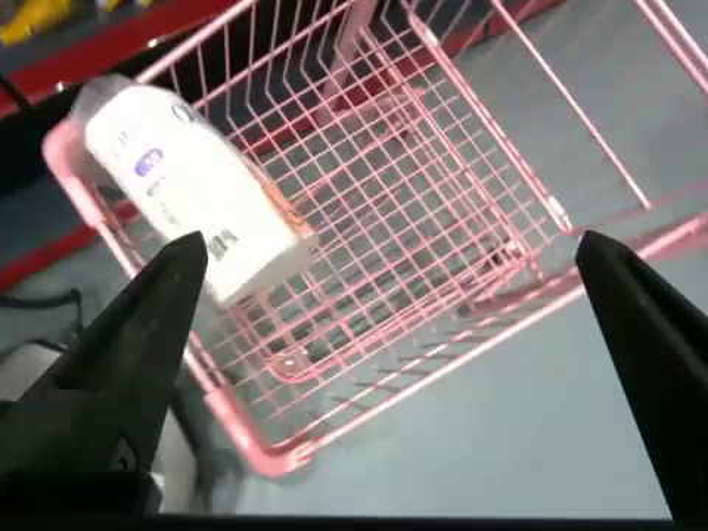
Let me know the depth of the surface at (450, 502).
103.0cm.
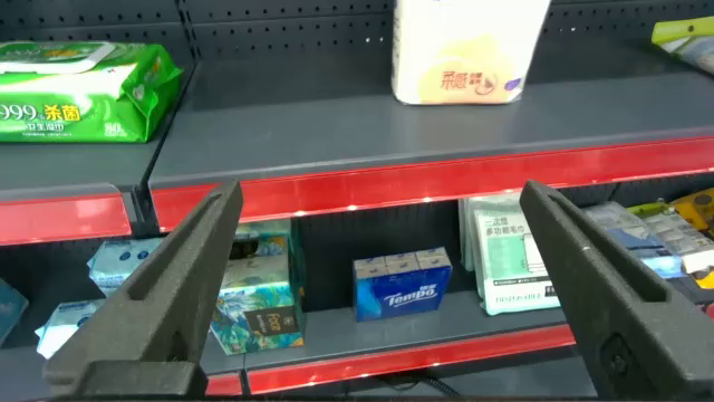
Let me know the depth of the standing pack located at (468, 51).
38.3cm.
